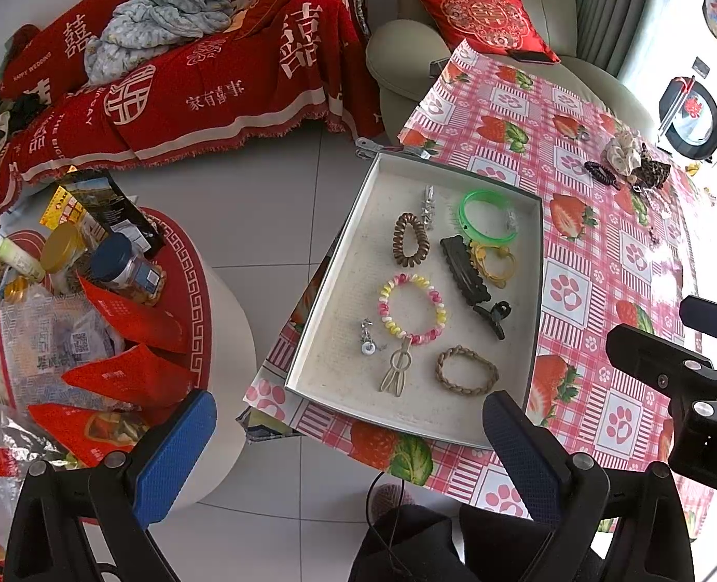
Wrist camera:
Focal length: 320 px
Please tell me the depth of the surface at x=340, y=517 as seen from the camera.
~0.682 metres
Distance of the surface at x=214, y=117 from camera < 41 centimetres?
no
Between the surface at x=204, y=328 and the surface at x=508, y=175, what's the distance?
~0.552 metres
